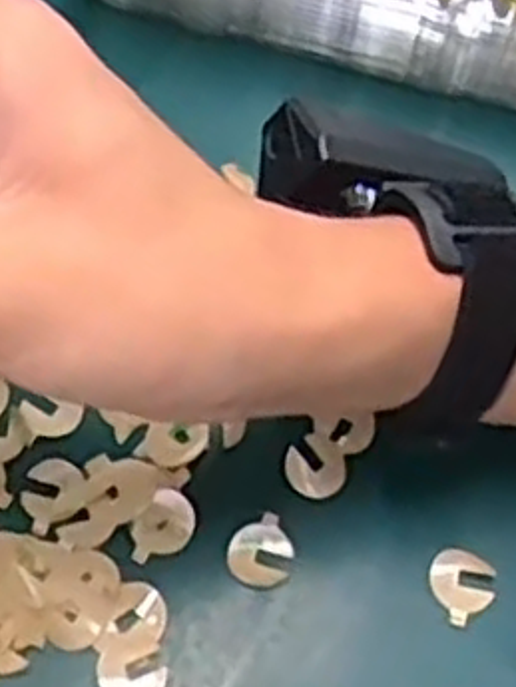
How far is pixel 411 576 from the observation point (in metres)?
0.34

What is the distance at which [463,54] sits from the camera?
1.299ft

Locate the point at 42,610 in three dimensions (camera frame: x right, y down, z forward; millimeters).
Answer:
(-56, 69, 324)

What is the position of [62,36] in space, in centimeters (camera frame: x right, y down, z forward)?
(-4.2, -6.6, 25.2)

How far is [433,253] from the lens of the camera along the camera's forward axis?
283 millimetres

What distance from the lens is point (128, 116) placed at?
255mm

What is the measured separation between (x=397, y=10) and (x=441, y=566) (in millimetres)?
179

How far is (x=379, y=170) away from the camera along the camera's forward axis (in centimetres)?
32.3

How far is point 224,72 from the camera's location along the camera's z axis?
430mm

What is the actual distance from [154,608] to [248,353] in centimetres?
9.9

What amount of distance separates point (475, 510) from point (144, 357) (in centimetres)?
13.4

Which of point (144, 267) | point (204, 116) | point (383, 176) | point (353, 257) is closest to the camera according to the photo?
point (144, 267)

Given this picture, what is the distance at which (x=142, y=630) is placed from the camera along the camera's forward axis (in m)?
0.33

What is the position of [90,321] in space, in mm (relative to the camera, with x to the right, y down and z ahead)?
(-34, -5, 243)

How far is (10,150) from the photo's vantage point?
9.71 inches

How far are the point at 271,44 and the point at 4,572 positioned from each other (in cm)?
20.4

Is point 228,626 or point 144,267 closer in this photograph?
point 144,267

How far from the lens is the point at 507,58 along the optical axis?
15.47 inches

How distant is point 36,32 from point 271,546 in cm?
15.9

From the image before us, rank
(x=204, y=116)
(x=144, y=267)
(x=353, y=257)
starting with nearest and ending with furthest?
(x=144, y=267)
(x=353, y=257)
(x=204, y=116)

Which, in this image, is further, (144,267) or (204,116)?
(204,116)

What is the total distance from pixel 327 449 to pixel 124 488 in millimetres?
59

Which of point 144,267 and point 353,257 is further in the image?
point 353,257
